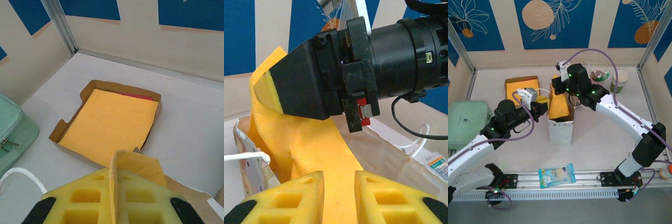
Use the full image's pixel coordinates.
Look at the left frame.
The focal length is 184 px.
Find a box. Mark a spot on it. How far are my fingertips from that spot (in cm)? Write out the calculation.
Where the fingertips would meet: at (113, 177), depth ≈ 9.4 cm
Box: at (111, 118), depth ≈ 47.0 cm
Forward = object depth - fingertip depth = 47.0 - 9.4 = 37.6 cm
Right of the fingertips ≈ 0.1 cm
Down from the fingertips ≈ -1.7 cm
Straight-line distance = sqrt(forward^2 + right^2 + down^2) = sqrt(37.6^2 + 0.1^2 + (-1.7)^2) = 37.6 cm
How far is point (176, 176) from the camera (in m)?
0.37
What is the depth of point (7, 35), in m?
0.58
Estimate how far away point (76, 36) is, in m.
0.73
